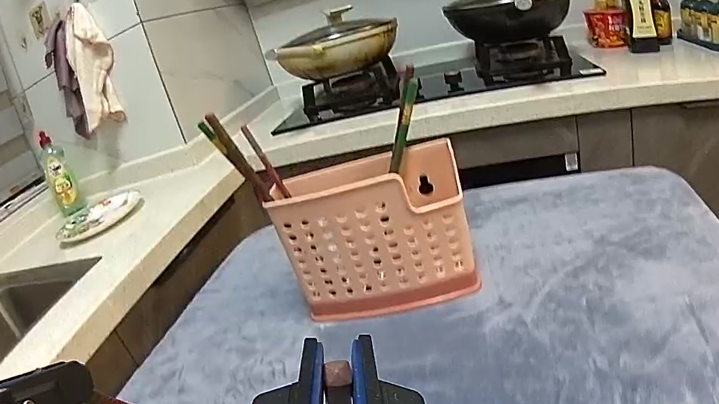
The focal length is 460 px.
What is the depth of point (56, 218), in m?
1.057
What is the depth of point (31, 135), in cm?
107.8
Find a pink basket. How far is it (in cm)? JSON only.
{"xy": [371, 240], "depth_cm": 44.0}
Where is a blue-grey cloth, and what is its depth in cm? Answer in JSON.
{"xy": [625, 345], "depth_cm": 32.4}
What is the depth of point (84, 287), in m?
0.599
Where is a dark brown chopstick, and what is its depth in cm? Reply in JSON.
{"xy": [230, 149], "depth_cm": 41.3}
